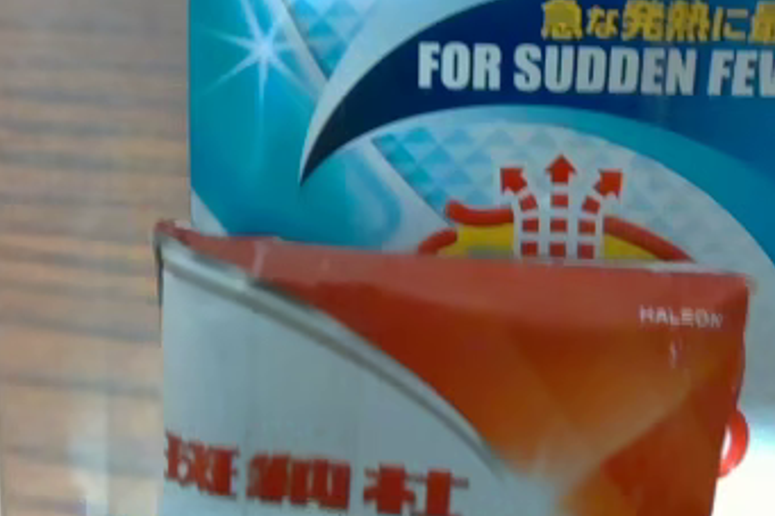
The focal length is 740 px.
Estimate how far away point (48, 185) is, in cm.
14.8
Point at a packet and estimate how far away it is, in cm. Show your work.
Location: (446, 417)
Edge pixels: (167, 478), (714, 483)
Size in pixels = √((714 - 167)² + (483 - 478)²) = 547 px
True size ≈ 6.5 cm
Distance = focal length · true size / size in pixels = 740 · 6.5 / 547 = 8.8 cm
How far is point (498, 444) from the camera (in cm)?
8.6
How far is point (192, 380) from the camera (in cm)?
8.6
